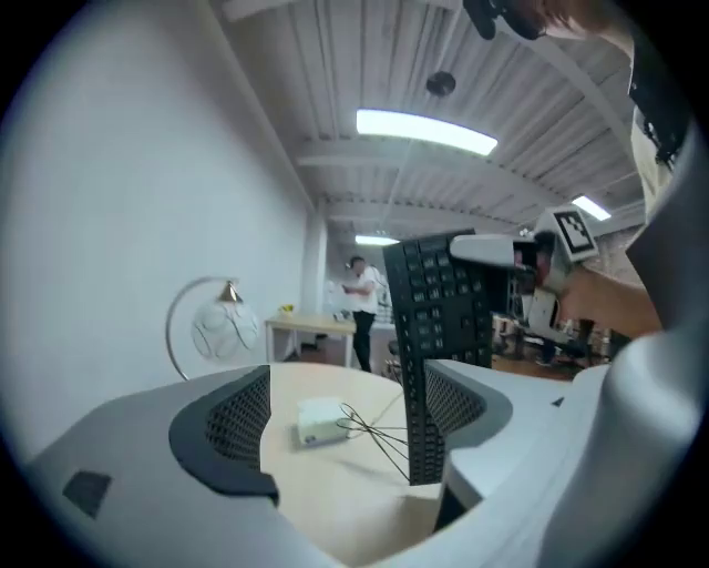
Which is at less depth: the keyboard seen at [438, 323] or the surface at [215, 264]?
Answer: The keyboard seen at [438, 323] sits closer.
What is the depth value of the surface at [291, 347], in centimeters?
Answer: Somewhere near 276.0 centimeters.
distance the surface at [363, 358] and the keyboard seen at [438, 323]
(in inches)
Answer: Best guess: 87.3 inches.
